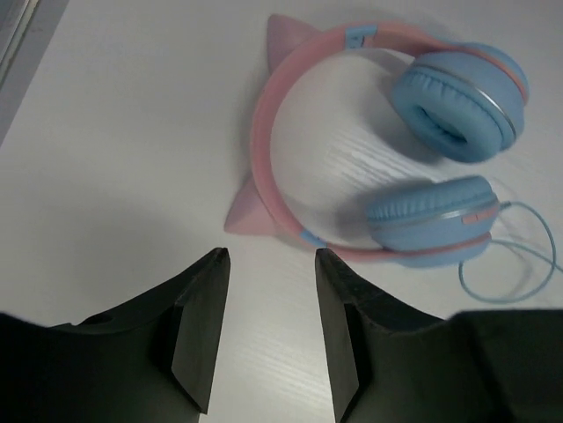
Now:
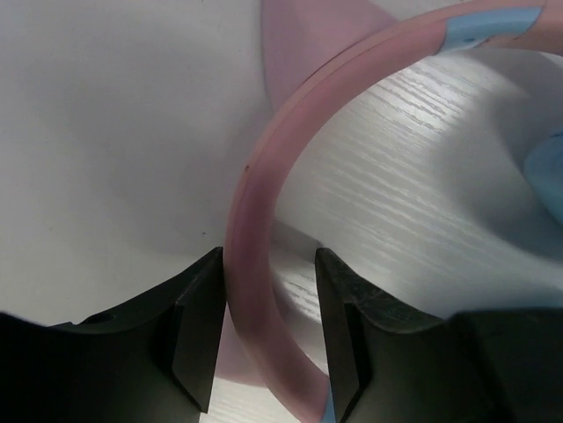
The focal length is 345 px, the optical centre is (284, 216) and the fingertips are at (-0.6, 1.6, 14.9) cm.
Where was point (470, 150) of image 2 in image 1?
[368, 98]
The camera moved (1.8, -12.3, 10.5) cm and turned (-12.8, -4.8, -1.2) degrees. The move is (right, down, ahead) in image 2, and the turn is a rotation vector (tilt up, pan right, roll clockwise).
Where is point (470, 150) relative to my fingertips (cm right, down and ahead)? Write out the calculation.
Same point in image 1: (368, 98)
Lens distortion: small
Corrected for the turn = (368, 98) rotated by (12.8, 4.8, 1.2) degrees = (415, 1)
Parallax in y = 1 − 150 = -149 px
Pixels from centre = 1 − 216 = -215 px
Depth = (focal length × move down − pixels from centre × move ahead) / parallax = (345 × (-12.3) − (-215) × 10.5) / (-149) = (-4243.5 − (-2257.5)) / (-149) = -1986 / (-149) = 13.3 cm
Right of the camera = (x − centre x) × depth / focal length = (470 − 284) × 13.3 / 345 = 7.2 cm
Down from the camera = (y − centre y) × depth / focal length = (150 − 216) × 13.3 / 345 = -2.5 cm
Offset = (right, down, depth) − fingertips = (7.2, -2.5, 13.3) − (-0.6, 1.6, 14.9) = (7.8, -4.1, -1.6) cm
Between the fingers? no
